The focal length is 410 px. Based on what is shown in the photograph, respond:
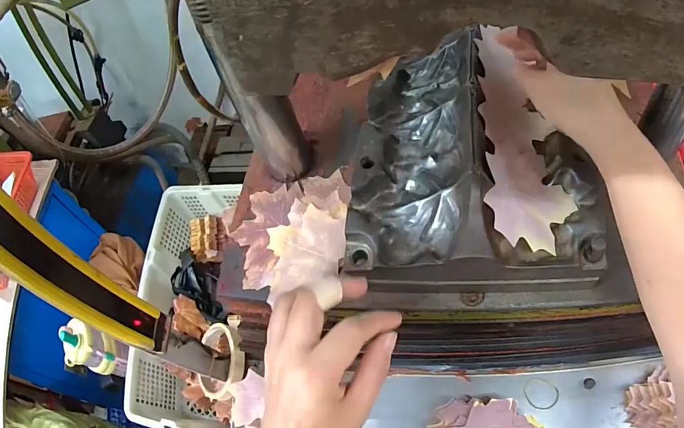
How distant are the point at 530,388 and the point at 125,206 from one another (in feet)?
3.656

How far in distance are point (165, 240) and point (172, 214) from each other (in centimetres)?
5.6

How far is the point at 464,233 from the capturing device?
0.275 metres

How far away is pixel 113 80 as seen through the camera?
46.27 inches

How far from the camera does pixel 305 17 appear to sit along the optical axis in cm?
12.3

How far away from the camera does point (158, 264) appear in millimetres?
795

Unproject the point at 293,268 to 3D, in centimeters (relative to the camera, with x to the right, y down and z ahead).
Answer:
(-4.6, 4.9, 37.2)

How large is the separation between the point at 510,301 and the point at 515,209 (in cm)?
8.2

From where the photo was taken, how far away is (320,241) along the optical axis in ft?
1.249

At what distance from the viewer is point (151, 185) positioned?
3.701 feet

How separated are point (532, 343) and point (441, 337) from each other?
8.7 centimetres

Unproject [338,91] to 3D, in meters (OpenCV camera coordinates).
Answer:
(-0.009, -0.142, 0.472)

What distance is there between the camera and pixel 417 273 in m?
0.310

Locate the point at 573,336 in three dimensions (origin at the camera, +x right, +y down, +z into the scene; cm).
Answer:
(20.9, 12.2, 33.0)

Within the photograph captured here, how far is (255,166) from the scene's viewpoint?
441 mm

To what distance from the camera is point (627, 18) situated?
9.4 cm
